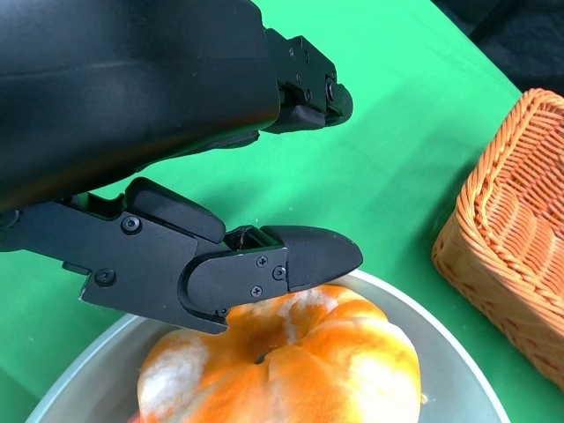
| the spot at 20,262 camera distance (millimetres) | 208 |
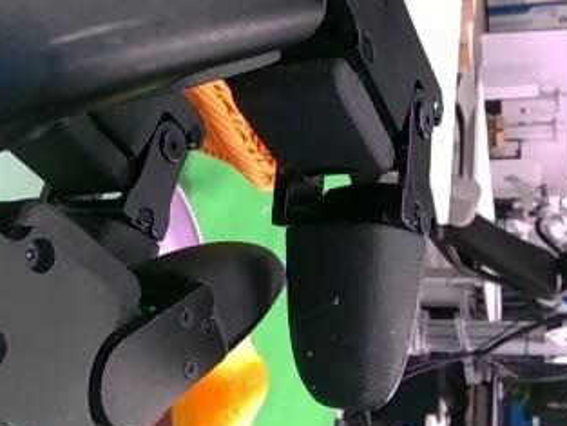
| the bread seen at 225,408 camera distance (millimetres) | 364 |
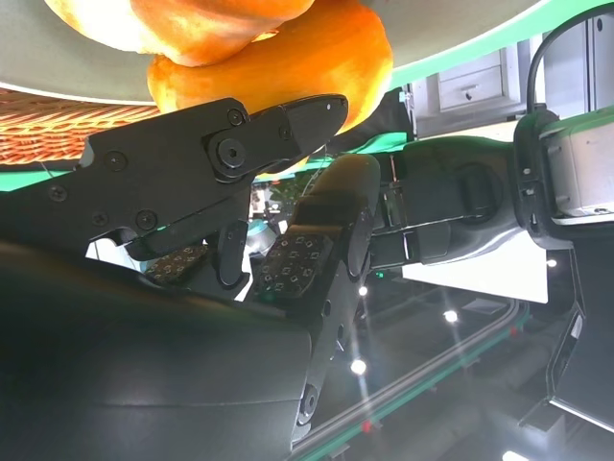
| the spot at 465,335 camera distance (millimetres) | 4202 |
